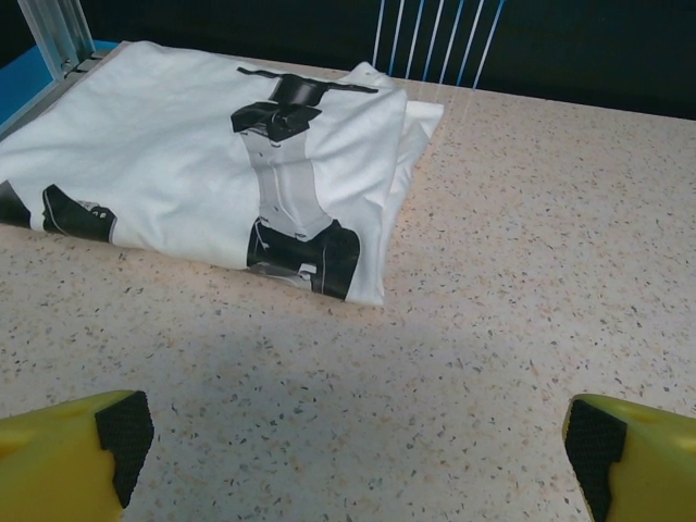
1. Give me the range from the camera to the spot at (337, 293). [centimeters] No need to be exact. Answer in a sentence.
Relative to the camera, the spot at (337, 293) sits at a depth of 23 cm.
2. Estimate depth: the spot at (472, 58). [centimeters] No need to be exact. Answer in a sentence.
The z-distance from the camera to the spot at (472, 58) is 43 cm.
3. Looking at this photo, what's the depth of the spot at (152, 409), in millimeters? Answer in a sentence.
The camera is separated from the spot at (152, 409) by 189 mm.
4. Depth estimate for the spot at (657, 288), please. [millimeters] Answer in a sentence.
The range from the camera to the spot at (657, 288) is 270 mm.
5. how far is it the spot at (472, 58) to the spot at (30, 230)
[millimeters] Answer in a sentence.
The distance from the spot at (472, 58) to the spot at (30, 230) is 412 mm.
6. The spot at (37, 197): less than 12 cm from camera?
no
